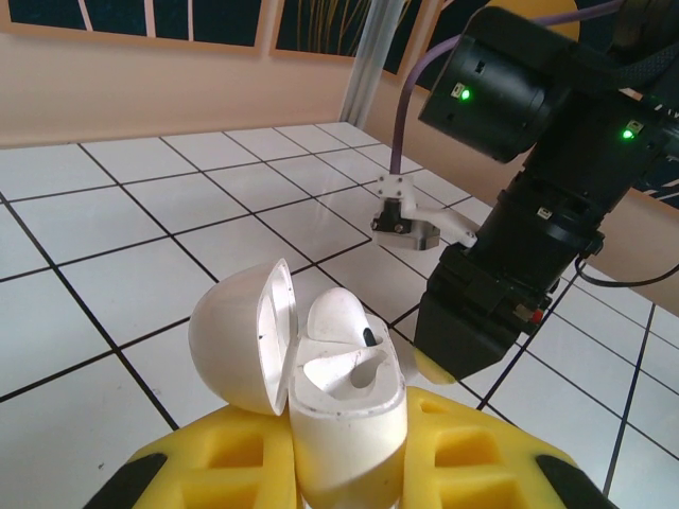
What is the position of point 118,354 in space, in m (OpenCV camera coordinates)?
(-0.148, 0.066, 0.281)

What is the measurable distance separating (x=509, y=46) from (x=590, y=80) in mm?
43

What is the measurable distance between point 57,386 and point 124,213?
19.7cm

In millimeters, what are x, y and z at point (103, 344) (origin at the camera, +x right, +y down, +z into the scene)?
(-160, 60, 284)

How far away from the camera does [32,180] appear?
1.321ft

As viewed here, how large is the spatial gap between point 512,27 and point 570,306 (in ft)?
1.291

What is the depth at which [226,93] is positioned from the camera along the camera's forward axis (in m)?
0.642

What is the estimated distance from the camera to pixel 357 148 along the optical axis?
0.727 m

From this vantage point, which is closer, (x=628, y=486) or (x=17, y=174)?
(x=628, y=486)

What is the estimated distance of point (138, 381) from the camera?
27.0 centimetres

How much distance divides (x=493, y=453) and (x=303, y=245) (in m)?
0.390

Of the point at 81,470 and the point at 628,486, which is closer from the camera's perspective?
the point at 81,470

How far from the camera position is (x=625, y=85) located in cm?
19.7

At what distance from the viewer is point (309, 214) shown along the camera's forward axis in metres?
0.503

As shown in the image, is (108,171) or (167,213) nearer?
(167,213)

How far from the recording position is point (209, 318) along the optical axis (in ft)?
0.225

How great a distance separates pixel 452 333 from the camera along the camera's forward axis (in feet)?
0.851
